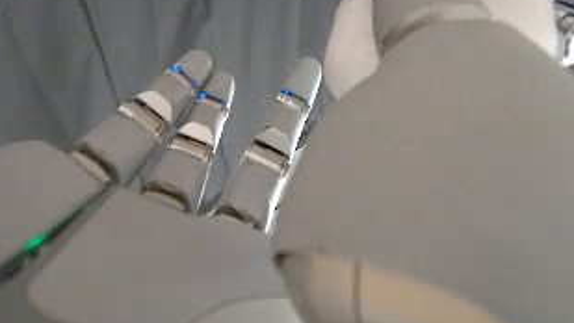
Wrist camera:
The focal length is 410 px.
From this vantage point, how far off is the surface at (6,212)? 6.4 cm
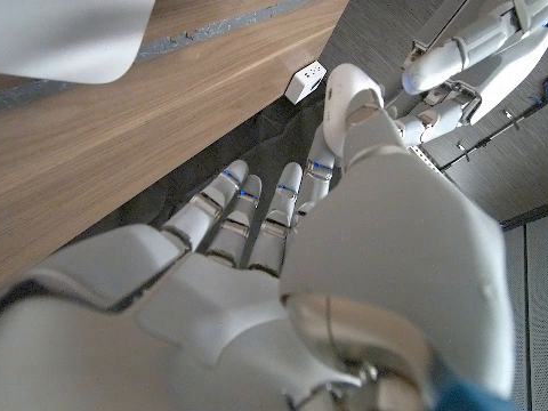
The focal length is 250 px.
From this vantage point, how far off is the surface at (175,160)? 51.3 cm
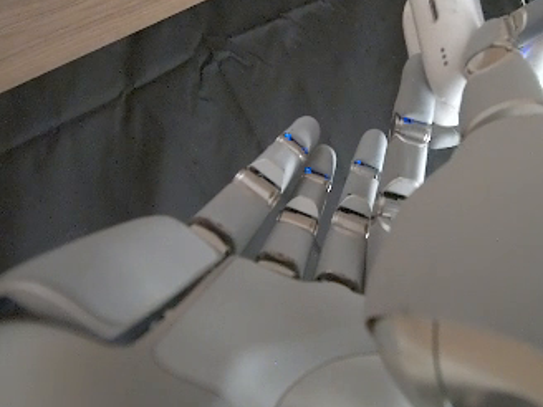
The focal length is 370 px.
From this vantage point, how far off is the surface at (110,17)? 44.4 cm
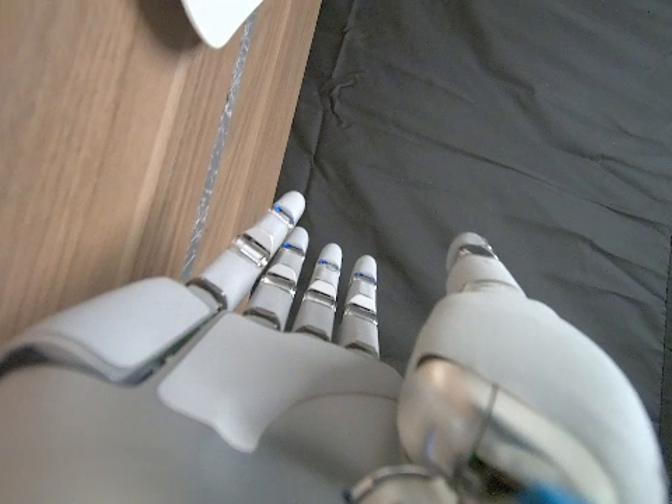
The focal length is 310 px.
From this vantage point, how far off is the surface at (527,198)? 59.8 cm
